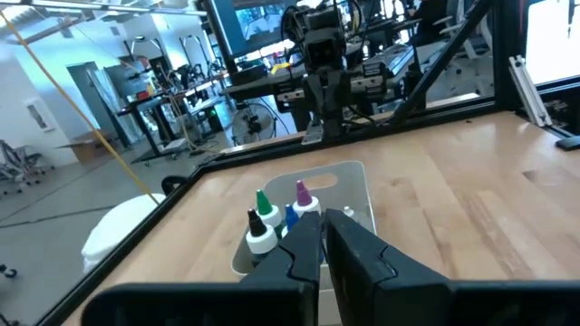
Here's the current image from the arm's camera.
is the camera less than 24 centimeters away from the tall bottles at (277, 217) no
Could you check which is nearer to the camera, the surface at (565, 222) or the surface at (52, 163)? Answer in a sentence. The closer one is the surface at (565, 222).
Between the surface at (532, 174) and the surface at (196, 110), which is nearer the lens? Tell me briefly. The surface at (532, 174), it seems.
Let me know the depth of the surface at (153, 237). Measure in centimeters. Tell me briefly. Maybe 55.1 centimeters.
For this image, determine the depth of the surface at (210, 256). Measure in centimeters. Tell me briefly. About 44.1 centimeters from the camera.
Between the tall bottles at (277, 217) and the surface at (52, 163), what's the distance? Measure in centimeters. Answer in a sentence. That's roughly 671.6 centimeters.
Distance, the surface at (137, 163) to the surface at (196, 110)? Measure in centimeters. Tell me briefly. Straight line: 120.0 centimeters.
